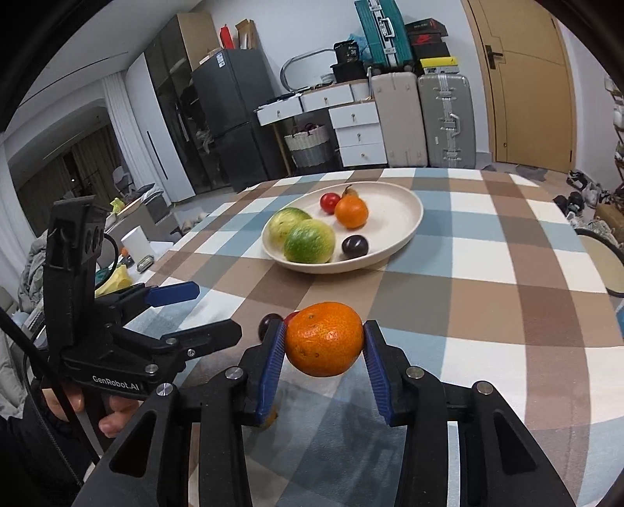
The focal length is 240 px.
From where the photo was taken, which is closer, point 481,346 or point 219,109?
point 481,346

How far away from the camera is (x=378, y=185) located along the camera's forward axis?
32.6cm

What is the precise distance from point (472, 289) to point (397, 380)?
0.145 meters

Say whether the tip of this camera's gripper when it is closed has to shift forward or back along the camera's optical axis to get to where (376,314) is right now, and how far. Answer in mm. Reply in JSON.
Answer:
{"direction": "forward", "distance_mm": 60}

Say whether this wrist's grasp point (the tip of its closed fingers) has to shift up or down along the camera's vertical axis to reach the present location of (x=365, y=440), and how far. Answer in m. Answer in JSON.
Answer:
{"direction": "down", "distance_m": 0.065}

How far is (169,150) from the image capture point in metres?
2.281

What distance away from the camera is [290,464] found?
0.111 m

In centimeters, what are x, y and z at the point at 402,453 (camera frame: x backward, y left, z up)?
(-10.2, -4.5, -10.5)

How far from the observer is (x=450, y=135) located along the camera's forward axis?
1.203m

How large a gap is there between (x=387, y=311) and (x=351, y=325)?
0.284 ft

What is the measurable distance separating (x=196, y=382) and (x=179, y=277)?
21.2cm

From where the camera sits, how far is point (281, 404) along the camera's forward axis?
0.480ft

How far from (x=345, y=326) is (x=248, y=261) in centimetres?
22.8

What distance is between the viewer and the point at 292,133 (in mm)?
1847

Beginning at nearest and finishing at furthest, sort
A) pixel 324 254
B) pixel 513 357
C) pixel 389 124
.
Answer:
pixel 513 357, pixel 324 254, pixel 389 124

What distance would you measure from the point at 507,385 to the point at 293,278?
220 mm

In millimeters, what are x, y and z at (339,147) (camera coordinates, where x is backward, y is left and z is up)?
(-1748, -124, 986)

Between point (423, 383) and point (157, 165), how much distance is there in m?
3.735

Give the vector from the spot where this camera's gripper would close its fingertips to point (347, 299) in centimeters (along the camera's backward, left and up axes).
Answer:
(-8.0, -2.0, 1.0)

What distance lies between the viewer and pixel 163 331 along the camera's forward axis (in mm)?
237

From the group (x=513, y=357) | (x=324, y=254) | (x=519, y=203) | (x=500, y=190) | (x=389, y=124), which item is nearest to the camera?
(x=513, y=357)

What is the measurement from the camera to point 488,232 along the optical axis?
0.227 meters

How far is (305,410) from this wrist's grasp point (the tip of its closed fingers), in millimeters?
59

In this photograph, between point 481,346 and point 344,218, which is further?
point 344,218

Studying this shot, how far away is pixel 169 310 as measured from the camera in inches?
10.47

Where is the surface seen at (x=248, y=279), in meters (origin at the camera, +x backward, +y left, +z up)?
(-0.272, 0.089, -0.011)

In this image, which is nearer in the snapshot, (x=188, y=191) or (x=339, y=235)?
(x=339, y=235)
